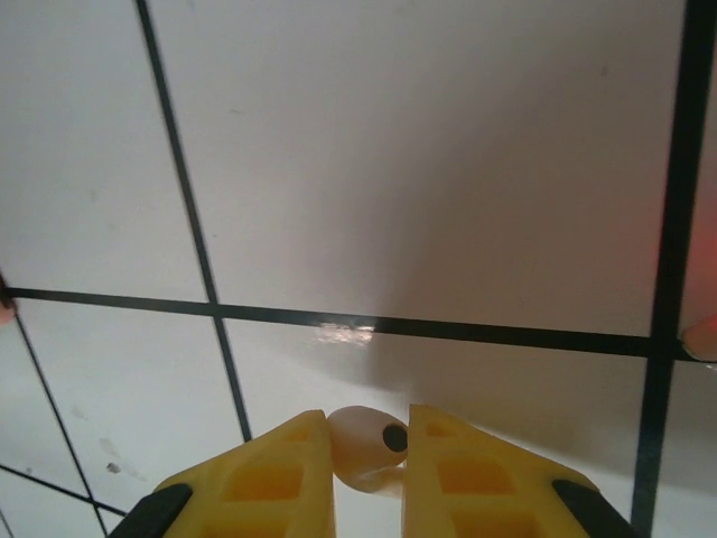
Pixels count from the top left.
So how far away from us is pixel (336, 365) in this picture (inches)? 4.2
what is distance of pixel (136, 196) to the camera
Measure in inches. 4.5
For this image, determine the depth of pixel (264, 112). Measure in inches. 3.6
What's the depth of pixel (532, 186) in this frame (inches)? 3.0
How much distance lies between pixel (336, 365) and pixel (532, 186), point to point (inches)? 2.4
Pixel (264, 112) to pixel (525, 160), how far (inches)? 2.1
